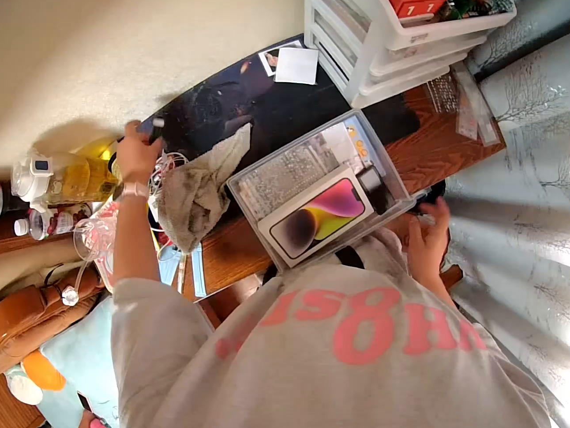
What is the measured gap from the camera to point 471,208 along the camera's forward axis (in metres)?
0.97

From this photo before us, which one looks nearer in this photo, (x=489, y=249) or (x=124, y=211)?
(x=124, y=211)

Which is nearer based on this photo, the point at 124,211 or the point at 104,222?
the point at 124,211

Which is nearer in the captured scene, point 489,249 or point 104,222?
point 104,222

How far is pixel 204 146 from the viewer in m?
0.51

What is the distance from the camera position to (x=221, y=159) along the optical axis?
49.8 cm

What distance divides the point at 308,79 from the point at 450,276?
1.24 meters

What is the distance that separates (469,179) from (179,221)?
102.5 centimetres

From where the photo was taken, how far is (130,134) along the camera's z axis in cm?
38.8

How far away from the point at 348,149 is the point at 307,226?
15.3cm

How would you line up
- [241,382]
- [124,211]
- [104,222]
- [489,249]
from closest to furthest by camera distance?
1. [241,382]
2. [124,211]
3. [104,222]
4. [489,249]

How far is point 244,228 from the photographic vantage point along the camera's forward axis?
0.52 metres

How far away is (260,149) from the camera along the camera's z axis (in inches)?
20.16

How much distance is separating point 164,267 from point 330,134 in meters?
0.42

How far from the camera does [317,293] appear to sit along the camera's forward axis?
0.28 metres

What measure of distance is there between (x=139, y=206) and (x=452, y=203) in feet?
4.16

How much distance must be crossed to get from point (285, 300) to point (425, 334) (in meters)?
0.15

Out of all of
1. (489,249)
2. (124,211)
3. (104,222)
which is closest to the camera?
(124,211)

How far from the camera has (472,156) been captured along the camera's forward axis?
48.2 cm

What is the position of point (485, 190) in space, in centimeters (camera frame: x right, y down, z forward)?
(73.3, -11.4, 79.4)

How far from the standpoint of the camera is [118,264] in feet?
1.09

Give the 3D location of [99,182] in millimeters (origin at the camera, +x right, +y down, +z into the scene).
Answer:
(-391, -79, 473)

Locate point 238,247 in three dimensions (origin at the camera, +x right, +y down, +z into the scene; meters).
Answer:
(-0.091, 0.064, 0.519)
